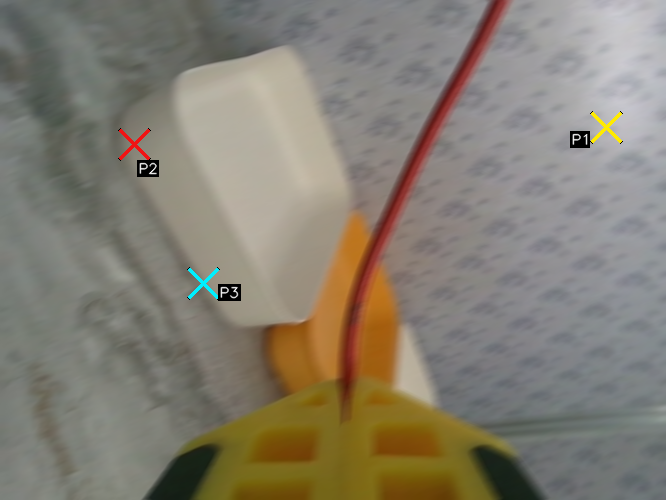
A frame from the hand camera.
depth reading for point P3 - 0.383 m
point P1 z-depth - 0.586 m
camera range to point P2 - 0.327 m
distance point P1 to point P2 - 0.618 m
